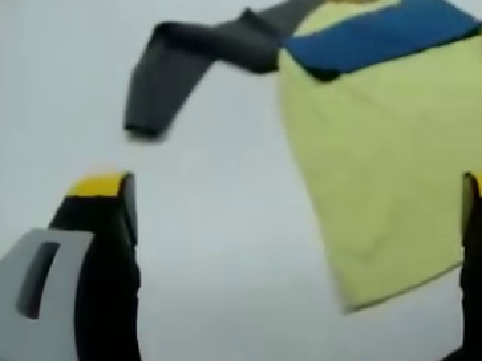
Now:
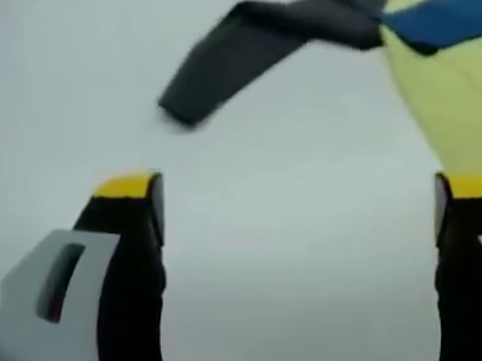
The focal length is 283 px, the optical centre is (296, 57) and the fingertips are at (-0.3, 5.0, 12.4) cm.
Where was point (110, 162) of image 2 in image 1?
[75, 171]
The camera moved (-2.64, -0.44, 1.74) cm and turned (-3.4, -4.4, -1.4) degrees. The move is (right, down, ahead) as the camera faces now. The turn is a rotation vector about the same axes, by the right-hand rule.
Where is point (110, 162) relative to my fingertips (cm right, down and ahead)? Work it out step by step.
Same point in image 1: (75, 171)
Lens distortion: too large to triangulate
Estimated depth: about 19.2 cm
Right of the camera: about -15.9 cm
Down from the camera: about 9.0 cm
From the fingertips = (right, down, depth) - fingertips = (-15.9, 9.0, 19.2) - (-0.3, 5.0, 12.4) = (-15.6, 4.0, 6.8) cm
Would the fingertips close on that exact spot? no
